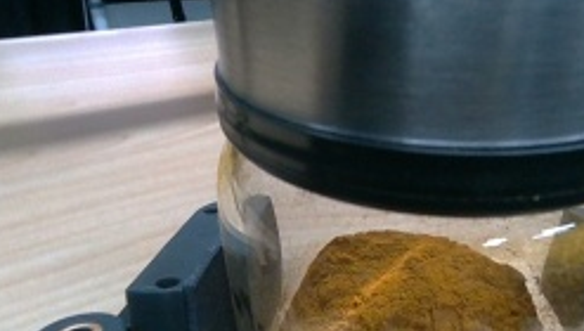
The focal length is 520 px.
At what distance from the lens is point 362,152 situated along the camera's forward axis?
5.2cm

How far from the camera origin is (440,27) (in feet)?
0.149

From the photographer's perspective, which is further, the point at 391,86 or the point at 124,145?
the point at 124,145

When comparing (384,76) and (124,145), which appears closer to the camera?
(384,76)

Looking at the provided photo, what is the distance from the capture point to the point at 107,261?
0.250m

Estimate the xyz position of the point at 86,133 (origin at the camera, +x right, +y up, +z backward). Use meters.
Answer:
(-0.139, 0.021, -0.377)

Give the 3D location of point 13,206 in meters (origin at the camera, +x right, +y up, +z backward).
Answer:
(-0.148, -0.023, -0.296)

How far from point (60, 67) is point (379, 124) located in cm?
51.0

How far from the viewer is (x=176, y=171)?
0.324m

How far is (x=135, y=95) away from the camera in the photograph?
0.439m

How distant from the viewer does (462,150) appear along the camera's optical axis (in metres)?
0.049

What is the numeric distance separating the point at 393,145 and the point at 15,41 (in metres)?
0.616

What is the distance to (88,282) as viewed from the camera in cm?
23.7

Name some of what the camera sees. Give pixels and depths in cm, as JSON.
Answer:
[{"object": "metal lid", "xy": [457, 29], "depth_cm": 4.5}]

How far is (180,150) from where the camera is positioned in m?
0.349

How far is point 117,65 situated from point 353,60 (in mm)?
494

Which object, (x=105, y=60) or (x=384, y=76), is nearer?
(x=384, y=76)
